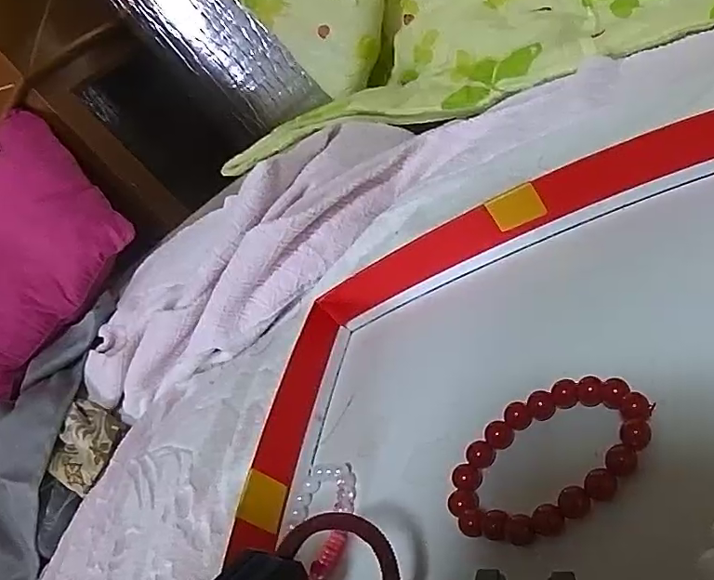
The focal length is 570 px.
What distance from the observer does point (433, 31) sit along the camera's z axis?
0.66m

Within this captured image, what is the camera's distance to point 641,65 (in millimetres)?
379

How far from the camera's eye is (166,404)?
1.853 ft

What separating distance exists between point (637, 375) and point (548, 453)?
0.04m

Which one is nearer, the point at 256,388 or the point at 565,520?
the point at 565,520

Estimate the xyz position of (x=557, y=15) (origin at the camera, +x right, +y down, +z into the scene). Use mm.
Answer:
(179, -295, 521)

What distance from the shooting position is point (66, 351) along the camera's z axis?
0.74 m

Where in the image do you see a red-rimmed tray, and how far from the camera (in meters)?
[639,164], 0.229 meters

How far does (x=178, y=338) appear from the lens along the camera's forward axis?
566 millimetres

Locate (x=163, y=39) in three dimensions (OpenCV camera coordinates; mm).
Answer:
(-375, -467, 938)

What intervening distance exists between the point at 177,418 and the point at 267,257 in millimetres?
165

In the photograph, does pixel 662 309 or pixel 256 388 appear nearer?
pixel 662 309

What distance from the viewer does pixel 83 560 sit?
0.46 meters

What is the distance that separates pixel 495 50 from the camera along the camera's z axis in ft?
1.82

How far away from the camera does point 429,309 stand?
28.7 centimetres

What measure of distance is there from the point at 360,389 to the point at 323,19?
2.056 feet

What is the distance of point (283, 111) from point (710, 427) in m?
0.94

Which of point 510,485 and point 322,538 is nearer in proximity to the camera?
point 510,485
